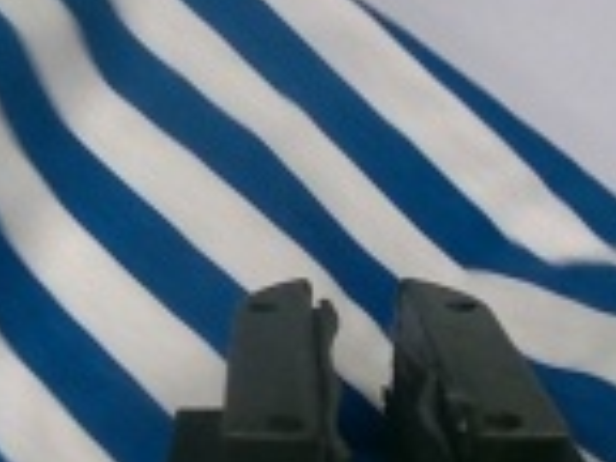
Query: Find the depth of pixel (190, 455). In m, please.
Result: Roughly 0.079 m from the viewpoint.
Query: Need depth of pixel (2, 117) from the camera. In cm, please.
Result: Roughly 13.6 cm from the viewpoint.
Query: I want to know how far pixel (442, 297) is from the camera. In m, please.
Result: I'd estimate 0.099 m.
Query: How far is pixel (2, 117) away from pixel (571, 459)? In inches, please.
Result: I get 3.8 in.
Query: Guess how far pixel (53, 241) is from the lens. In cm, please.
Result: Maybe 13.6 cm.
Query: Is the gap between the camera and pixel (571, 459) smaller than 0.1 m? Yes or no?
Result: Yes
